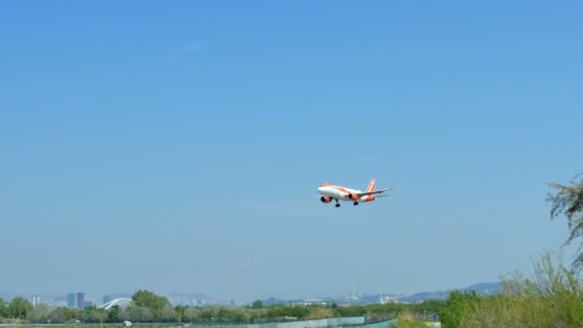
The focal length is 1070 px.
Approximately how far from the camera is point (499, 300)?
45.0 metres

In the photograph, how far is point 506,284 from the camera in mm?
42188

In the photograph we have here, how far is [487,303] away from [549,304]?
19.5 meters

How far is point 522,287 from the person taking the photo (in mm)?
39719

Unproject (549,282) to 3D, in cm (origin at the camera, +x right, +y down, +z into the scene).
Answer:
(757, 347, 3142)

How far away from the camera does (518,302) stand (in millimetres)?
38594

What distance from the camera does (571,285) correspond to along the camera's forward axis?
30.2m

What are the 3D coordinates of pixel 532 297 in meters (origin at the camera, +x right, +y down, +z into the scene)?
(7.91, 4.39, 35.19)

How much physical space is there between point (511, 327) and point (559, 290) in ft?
27.4

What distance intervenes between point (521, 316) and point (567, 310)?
21.8 feet

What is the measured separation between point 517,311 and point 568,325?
25.2ft

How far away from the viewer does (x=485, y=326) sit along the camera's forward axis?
148ft

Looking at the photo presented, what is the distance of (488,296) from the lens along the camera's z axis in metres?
60.6

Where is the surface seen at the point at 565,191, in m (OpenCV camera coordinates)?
(5.35, 0.53, 20.97)

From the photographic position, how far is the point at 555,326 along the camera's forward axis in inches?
1225

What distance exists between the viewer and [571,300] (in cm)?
2997

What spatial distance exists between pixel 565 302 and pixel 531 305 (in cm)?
474
